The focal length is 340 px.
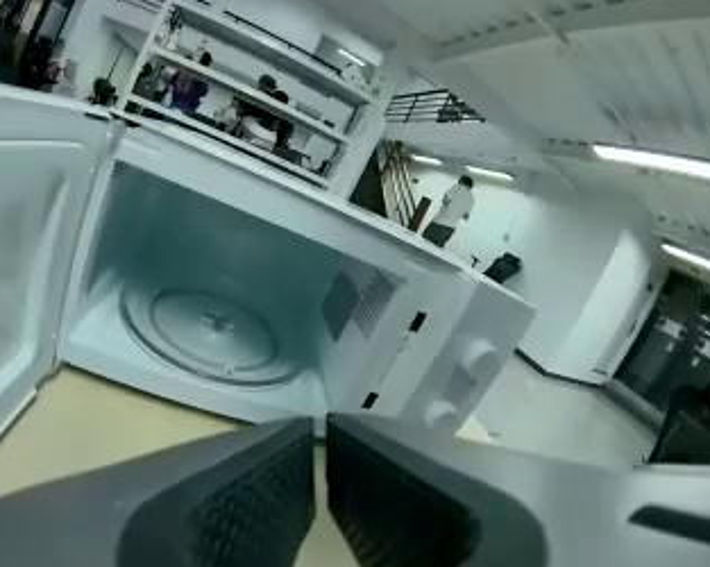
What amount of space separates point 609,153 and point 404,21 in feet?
7.832

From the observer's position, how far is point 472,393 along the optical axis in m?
0.355

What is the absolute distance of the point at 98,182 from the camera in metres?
0.217

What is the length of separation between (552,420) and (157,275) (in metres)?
3.744

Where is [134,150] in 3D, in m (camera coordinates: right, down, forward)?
(-0.167, -0.099, 0.215)

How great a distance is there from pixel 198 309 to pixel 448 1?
10.607 feet

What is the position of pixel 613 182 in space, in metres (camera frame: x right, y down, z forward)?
(3.609, -1.303, 4.008)

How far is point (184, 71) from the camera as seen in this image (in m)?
2.348

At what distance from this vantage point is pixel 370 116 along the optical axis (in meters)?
3.113

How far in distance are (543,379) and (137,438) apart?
16.407 ft

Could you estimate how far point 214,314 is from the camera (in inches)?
17.17

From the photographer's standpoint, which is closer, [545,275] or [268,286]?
[268,286]

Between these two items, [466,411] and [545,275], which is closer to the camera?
[466,411]

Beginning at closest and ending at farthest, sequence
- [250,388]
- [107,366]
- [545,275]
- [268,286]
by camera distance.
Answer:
[107,366] < [250,388] < [268,286] < [545,275]

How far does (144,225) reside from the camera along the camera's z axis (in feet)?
1.392

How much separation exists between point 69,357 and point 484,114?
4.367 meters

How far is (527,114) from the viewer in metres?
3.688

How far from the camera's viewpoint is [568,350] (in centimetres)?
453.4

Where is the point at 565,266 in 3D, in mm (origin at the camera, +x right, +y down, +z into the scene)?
(3097, -196, 4617)

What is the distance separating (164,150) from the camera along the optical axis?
22.1cm

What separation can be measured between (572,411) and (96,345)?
4.584 metres

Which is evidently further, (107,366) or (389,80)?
(389,80)

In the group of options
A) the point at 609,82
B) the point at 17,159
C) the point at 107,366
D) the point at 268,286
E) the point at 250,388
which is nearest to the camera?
the point at 17,159
